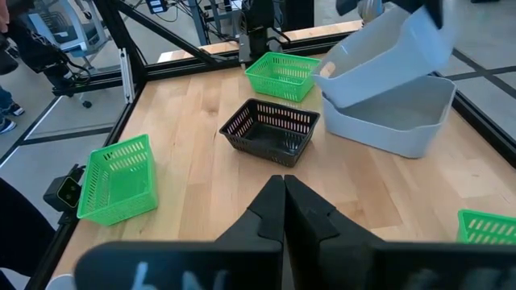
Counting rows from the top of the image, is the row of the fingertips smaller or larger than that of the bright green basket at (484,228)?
Smaller.
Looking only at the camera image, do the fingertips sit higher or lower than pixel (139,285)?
Higher.
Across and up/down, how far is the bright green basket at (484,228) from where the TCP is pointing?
9.9 in to the right, 5.5 in down.
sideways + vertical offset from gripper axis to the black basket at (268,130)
0.4 in to the right, 4.2 in down.
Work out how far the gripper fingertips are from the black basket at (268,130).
17.1 in.
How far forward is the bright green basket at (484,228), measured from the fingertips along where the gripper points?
5.9 in.
